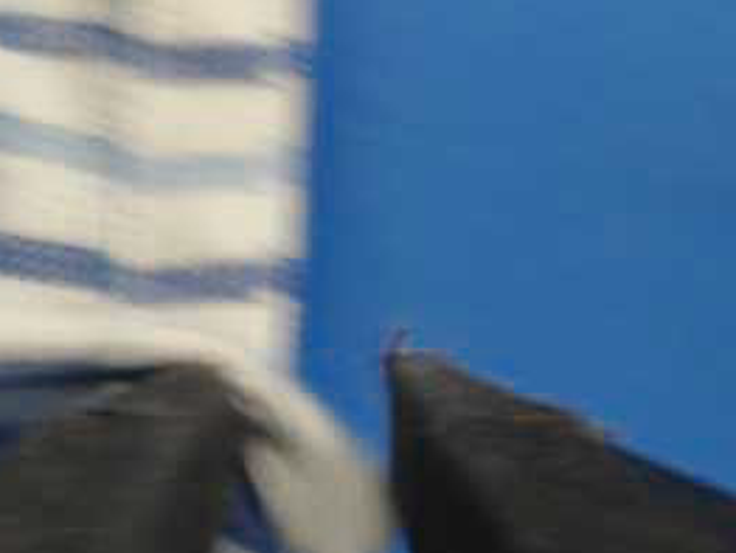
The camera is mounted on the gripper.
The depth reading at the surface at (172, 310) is 19.3 centimeters.
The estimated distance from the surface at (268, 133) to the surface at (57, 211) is 2.6 centimeters.
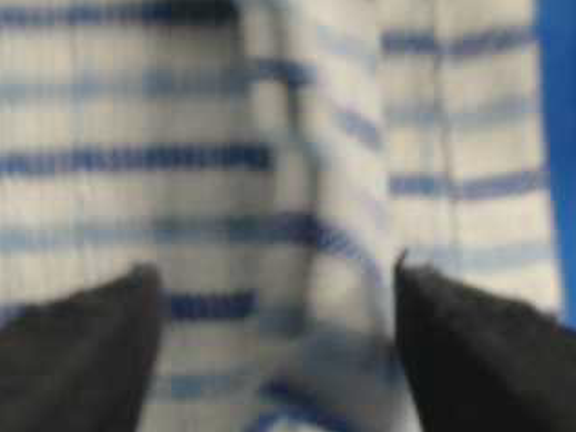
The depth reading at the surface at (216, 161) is 20.8 centimeters.
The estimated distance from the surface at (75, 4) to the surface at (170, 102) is 2.7 centimeters.
